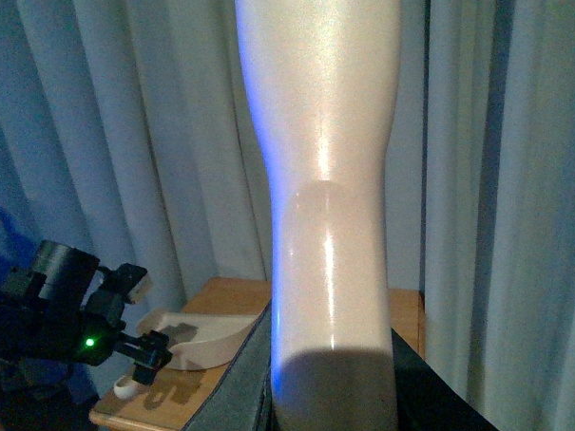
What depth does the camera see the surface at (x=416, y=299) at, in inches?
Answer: Approx. 28.2 in
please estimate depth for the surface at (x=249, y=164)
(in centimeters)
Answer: Approx. 75.9 cm
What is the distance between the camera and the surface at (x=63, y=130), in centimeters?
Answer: Approx. 78.0 cm
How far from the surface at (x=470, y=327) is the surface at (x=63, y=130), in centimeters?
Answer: Approx. 92.6 cm
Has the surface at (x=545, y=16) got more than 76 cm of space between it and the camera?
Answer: No
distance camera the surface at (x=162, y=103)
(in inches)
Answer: Approx. 30.1 in
